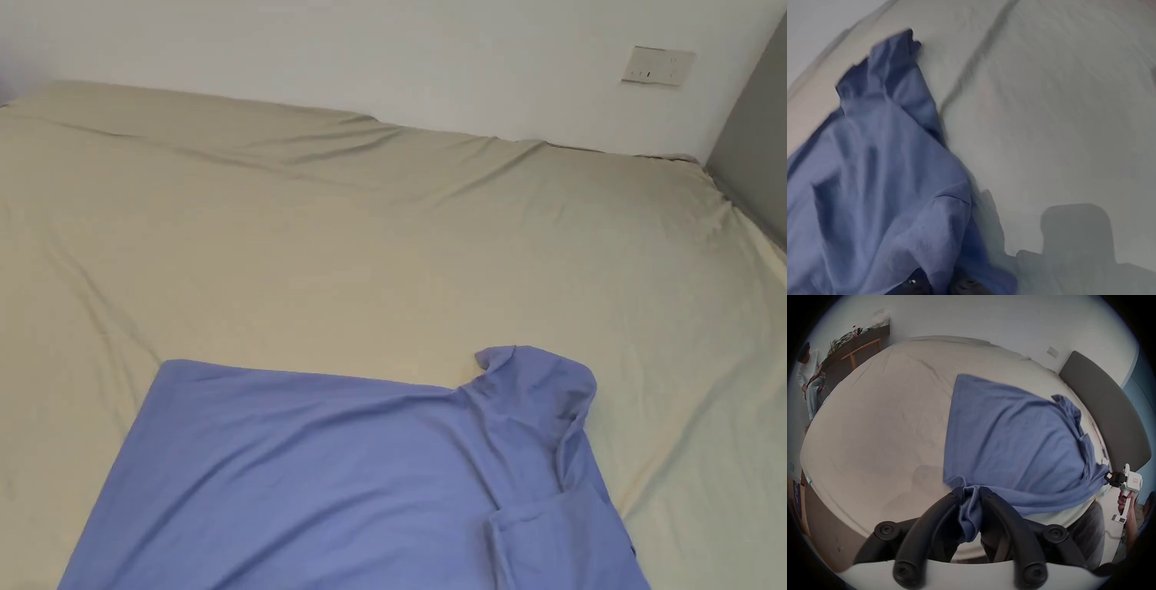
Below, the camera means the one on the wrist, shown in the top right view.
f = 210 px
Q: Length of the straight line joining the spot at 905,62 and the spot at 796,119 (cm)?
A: They're about 53.7 cm apart.
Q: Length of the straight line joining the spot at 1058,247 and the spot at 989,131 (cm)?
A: They're about 12.1 cm apart.
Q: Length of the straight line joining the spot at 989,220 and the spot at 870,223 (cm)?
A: They're about 11.6 cm apart.
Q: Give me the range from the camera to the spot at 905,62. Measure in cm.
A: Somewhere near 31.7 cm.
